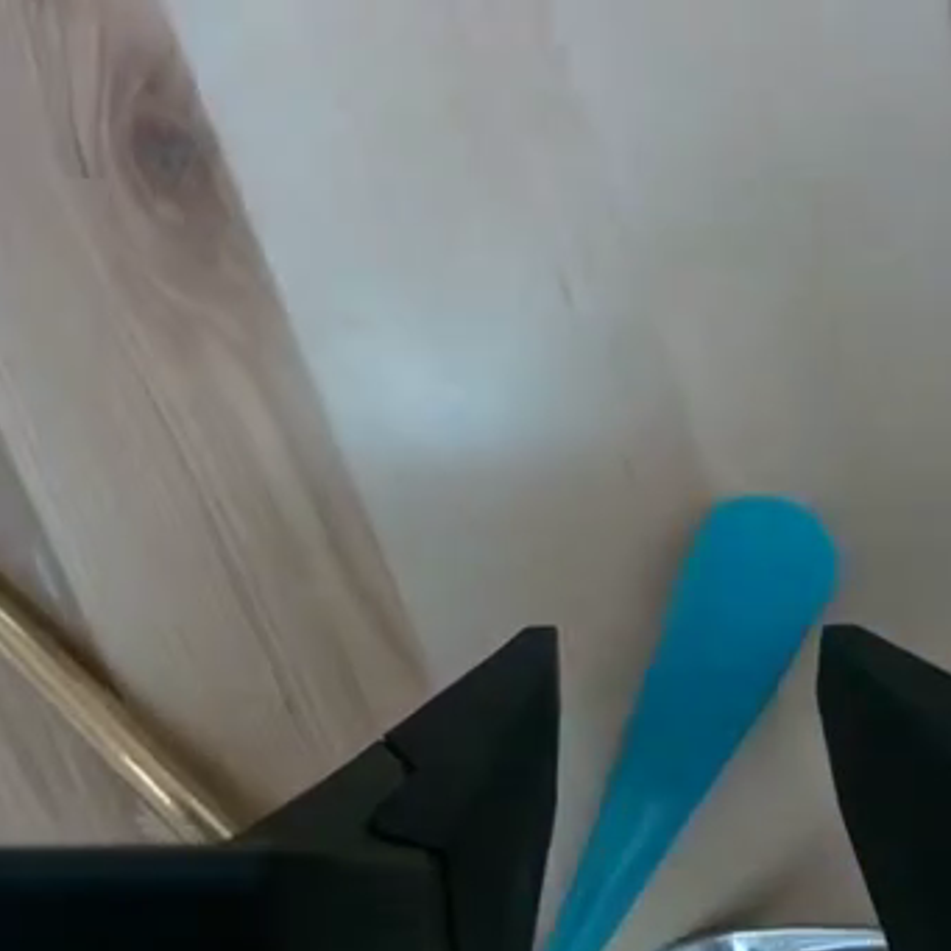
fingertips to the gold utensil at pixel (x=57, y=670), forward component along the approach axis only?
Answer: 1.0 cm
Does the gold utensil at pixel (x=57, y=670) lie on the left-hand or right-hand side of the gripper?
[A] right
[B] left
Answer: [B] left
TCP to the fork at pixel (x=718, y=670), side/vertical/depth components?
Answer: 0.3 cm to the right, 0.1 cm down, 0.2 cm forward
